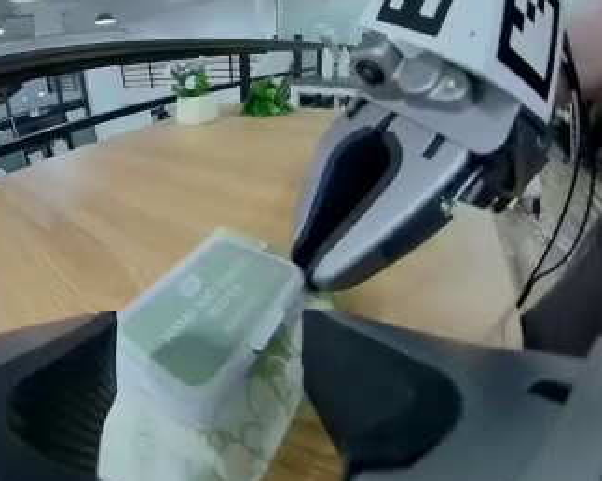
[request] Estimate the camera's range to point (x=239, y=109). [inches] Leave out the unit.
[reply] 33.1
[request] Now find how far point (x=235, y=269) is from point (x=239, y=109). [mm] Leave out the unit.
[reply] 827
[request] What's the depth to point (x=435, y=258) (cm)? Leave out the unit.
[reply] 29.2
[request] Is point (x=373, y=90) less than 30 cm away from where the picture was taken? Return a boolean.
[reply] true
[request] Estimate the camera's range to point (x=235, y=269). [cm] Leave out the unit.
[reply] 15.9
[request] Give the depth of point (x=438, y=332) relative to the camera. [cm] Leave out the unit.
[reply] 22.1
